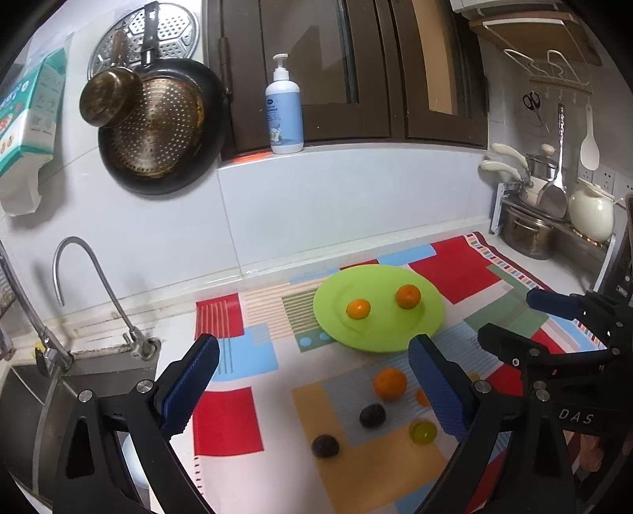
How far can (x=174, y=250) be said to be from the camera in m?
0.384

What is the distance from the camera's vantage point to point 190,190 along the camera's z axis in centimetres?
34.6

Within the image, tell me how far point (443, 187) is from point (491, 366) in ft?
1.364

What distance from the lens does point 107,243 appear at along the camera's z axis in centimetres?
32.7

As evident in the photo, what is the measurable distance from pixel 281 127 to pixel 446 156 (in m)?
0.378

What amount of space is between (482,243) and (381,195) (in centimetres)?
34.3

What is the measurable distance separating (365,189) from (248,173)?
0.720ft

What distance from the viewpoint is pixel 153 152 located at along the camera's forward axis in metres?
0.261

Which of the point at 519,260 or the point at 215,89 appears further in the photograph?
the point at 519,260

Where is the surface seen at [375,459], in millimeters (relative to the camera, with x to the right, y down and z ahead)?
(65, 201, 191)

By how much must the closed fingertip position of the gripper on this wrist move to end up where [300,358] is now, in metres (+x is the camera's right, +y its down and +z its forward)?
(-0.019, 0.092, 0.196)

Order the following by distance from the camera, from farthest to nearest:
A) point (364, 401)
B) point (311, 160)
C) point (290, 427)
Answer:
point (311, 160)
point (364, 401)
point (290, 427)

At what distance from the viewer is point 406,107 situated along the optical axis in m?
0.439

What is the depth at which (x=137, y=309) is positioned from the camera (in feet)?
1.292

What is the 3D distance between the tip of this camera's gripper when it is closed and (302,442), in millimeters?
181

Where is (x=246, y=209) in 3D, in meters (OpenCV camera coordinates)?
(-0.115, -0.100, 0.395)

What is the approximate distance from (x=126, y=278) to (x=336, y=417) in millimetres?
441

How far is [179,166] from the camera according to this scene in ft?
0.954

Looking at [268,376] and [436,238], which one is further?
[436,238]

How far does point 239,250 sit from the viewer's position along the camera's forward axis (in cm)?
42.7

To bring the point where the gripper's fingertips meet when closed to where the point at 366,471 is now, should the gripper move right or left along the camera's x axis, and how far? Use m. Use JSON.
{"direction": "right", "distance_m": 0.055}

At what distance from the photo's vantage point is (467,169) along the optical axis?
0.492 meters

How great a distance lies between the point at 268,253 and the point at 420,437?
1.260 feet

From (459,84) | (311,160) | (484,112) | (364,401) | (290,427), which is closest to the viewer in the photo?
(290,427)

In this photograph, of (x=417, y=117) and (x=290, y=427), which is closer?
(x=290, y=427)

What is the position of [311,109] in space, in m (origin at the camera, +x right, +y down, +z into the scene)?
(-0.004, -0.309, 0.400)

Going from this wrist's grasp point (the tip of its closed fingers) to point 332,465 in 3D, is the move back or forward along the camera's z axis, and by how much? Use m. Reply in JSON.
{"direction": "forward", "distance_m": 0.061}
